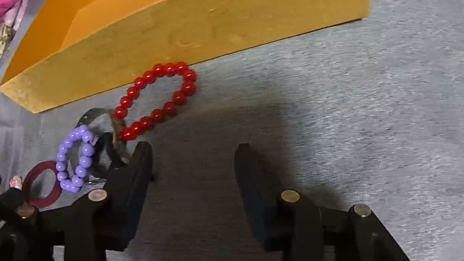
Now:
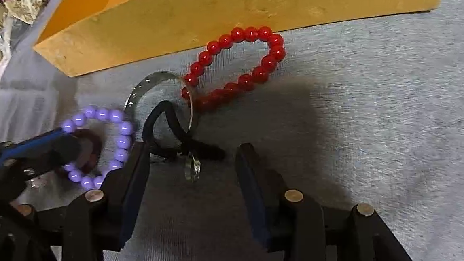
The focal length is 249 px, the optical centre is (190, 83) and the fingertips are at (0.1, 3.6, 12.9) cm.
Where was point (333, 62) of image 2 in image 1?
[254, 86]
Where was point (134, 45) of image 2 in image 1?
[82, 83]
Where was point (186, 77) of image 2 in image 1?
[116, 110]
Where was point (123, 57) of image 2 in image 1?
[77, 93]
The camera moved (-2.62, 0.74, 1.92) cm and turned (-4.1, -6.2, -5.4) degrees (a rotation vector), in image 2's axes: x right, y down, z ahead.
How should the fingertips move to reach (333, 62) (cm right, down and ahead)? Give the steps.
Same point in image 1: (254, 86)
Lens distortion: too large to triangulate
Depth: about 12.6 cm
Right of the camera: about 8.2 cm
Down from the camera: about -1.2 cm
Offset = (right, down, depth) - fingertips = (8.2, -1.2, 12.6) - (0.1, 3.6, 12.9) = (8.1, -4.8, -0.3) cm
Between the fingers? no
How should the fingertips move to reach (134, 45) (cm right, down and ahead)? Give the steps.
Same point in image 1: (82, 83)
Lens distortion: too large to triangulate
Depth: about 19.4 cm
Right of the camera: about -4.5 cm
Down from the camera: about -3.1 cm
Offset = (right, down, depth) - fingertips = (-4.5, -3.1, 19.4) - (0.1, 3.6, 12.9) = (-4.6, -6.7, 6.5) cm
Between the fingers? no
